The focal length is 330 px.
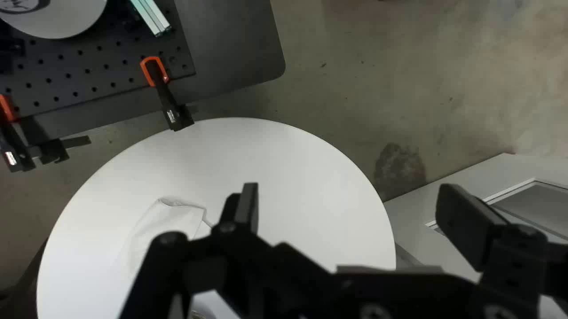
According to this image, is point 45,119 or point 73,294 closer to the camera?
point 45,119

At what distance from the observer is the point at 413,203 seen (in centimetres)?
158.2

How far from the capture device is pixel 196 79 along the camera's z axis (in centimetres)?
48.8

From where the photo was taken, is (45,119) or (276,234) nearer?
(45,119)

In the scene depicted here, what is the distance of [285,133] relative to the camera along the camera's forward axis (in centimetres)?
78.8

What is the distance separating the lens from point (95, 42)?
453mm

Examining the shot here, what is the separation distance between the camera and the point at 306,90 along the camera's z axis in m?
1.440

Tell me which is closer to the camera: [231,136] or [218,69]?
[218,69]

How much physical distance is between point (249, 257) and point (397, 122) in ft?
5.203

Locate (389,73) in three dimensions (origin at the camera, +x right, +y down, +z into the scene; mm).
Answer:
(481, -402, 1505)

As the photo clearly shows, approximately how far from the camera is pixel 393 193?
1653 millimetres

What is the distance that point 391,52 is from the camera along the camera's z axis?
58.46 inches

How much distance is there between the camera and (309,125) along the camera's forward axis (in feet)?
4.854

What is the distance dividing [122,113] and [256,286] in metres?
0.470

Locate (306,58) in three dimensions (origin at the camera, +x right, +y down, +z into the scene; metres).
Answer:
(0.094, -0.444, 1.410)

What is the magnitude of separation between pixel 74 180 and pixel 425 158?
1.623 metres

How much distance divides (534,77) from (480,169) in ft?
1.803

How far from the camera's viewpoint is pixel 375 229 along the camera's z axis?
888mm

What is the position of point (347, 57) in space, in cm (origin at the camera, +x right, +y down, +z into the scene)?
(27.5, -45.7, 144.5)

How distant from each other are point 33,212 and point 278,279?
1.658 metres

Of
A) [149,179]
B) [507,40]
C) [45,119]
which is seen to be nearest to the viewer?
[45,119]

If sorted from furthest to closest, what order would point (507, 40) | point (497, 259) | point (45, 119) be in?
point (507, 40) > point (45, 119) > point (497, 259)

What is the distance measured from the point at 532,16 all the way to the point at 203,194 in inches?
71.65
